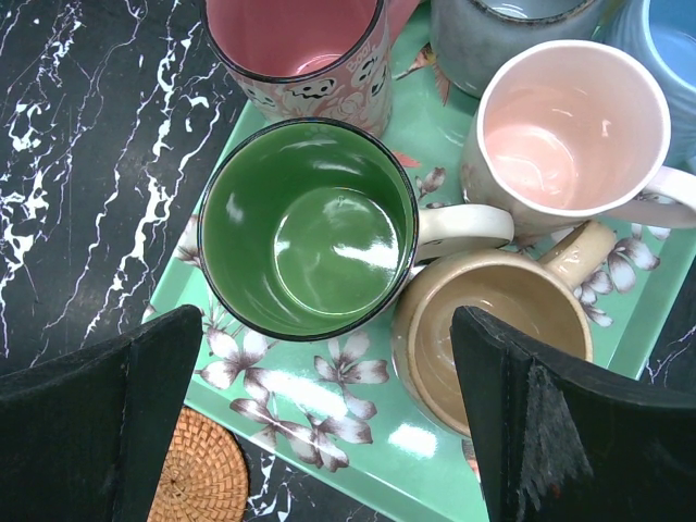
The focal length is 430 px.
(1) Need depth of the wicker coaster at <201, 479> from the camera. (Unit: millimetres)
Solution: ~297 mm
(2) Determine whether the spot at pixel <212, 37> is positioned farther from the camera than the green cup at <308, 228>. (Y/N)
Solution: N
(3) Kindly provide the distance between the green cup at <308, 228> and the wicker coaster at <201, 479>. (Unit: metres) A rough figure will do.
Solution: ~0.19 m
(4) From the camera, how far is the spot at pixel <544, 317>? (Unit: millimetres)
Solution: ~224 mm
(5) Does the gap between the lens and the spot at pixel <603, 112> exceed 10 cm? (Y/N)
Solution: Y
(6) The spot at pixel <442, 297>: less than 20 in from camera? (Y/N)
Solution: Y
